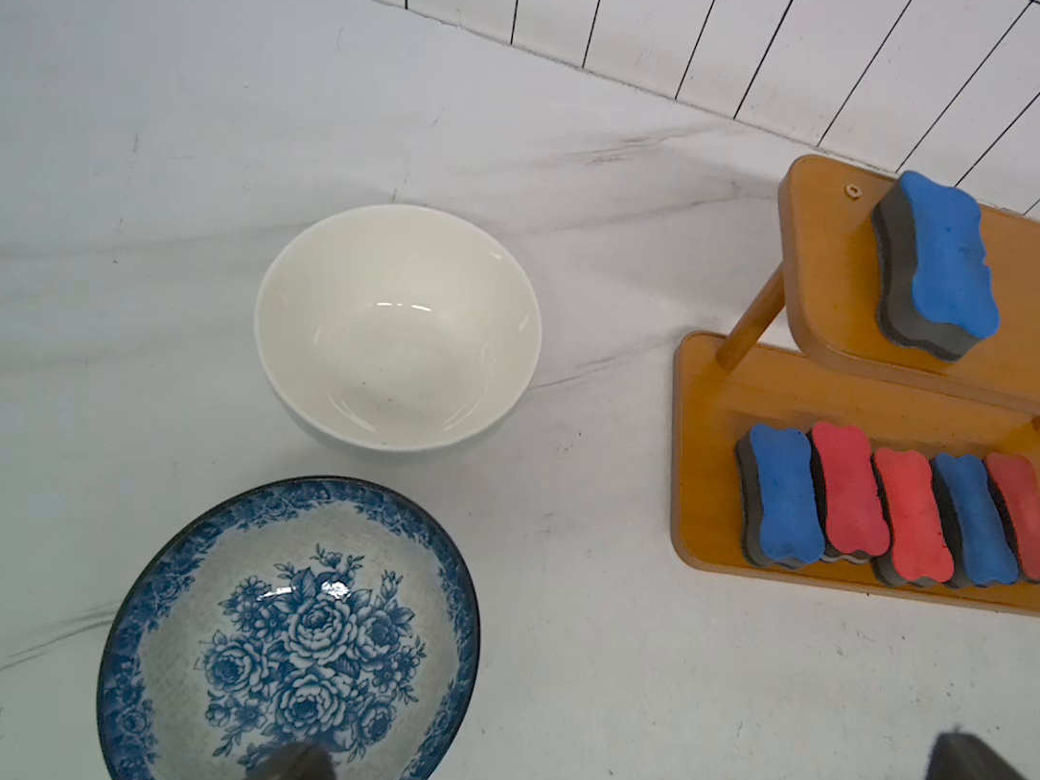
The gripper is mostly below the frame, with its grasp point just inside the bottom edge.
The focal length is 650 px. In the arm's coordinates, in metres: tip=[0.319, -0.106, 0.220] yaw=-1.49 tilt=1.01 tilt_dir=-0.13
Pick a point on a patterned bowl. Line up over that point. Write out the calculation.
Patterned bowl: at (289, 646)
Going straight down, the gripper lands at: (457, 773)
Offset right in the picture ≈ -0.072 m
Offset up in the picture ≈ 0.042 m
Picture right, in the arm's axes = (cos(yaw), sin(yaw)) = (cos(-1.49), sin(-1.49)) = (0.081, -0.997)
Picture up, in the arm's axes = (-sin(yaw), cos(yaw)) = (0.997, 0.081)
Move = offset right × picture right + offset up × picture up = -0.072 × (0.081, -0.997) + 0.042 × (0.997, 0.081) = (0.036, 0.075) m
Target = tip + move = (0.319, -0.106) + (0.036, 0.075) = (0.355, -0.031) m
Distance to move = √(0.036² + 0.075²) = 0.083 m
Lined up before the move (within 0.02 m)? 0.083 ≥ 0.02, so no
